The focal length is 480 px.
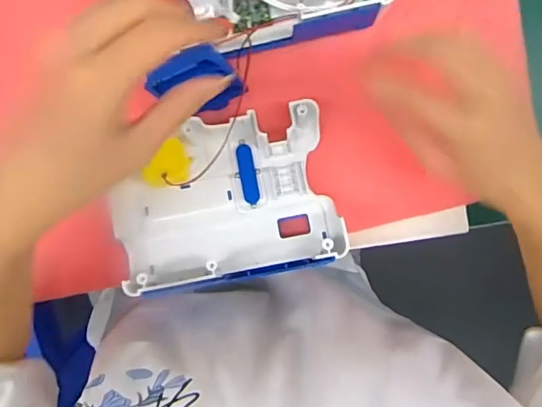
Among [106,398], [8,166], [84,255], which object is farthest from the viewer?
[84,255]

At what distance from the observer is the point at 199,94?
0.26m

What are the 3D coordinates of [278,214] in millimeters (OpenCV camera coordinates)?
(6, 10, 427)

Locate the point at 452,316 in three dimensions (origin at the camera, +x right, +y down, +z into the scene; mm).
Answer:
(193, 120, 508)

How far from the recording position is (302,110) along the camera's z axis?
0.40 meters

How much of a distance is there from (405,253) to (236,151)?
234 mm

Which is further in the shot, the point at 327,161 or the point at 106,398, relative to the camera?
the point at 327,161

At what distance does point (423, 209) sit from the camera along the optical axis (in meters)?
0.41

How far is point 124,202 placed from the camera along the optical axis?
1.379 ft

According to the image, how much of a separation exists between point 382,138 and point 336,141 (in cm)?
4.0

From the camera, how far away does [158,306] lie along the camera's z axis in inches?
17.37

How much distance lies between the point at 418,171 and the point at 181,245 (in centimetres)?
21.8

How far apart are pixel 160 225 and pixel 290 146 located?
13.4 cm

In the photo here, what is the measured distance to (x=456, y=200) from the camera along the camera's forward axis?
39.8 centimetres

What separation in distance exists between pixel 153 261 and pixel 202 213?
61mm

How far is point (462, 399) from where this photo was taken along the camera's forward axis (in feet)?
1.05

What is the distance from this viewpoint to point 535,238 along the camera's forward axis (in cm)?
36.7

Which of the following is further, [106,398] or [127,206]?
[127,206]

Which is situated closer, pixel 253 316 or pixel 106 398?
pixel 106 398

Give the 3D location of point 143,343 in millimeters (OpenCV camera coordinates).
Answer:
(-96, 105, 360)

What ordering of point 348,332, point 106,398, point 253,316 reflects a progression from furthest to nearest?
point 253,316 > point 348,332 > point 106,398

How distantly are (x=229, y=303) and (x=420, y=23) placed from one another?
0.30 metres

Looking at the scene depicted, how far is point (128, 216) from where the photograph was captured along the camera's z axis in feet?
1.39
